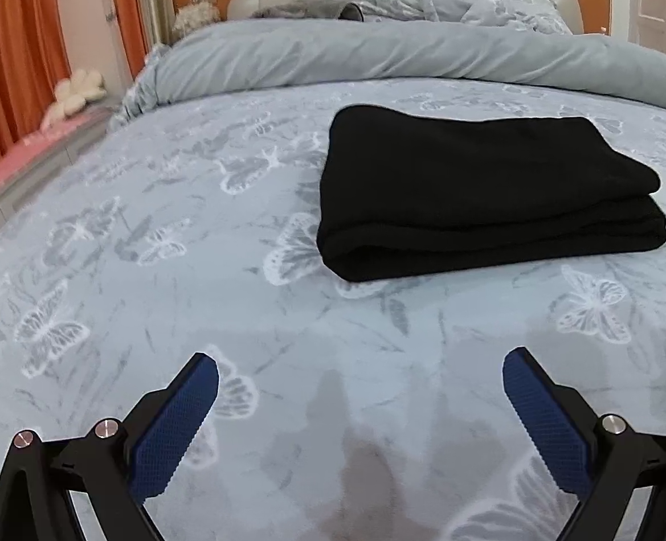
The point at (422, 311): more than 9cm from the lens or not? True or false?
True.
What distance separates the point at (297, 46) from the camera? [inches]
~30.4in.
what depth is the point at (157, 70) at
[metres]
~0.831m.
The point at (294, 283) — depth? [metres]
~0.253m.
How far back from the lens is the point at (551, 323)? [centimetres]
~19.0cm.
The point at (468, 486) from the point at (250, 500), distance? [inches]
~4.1in.
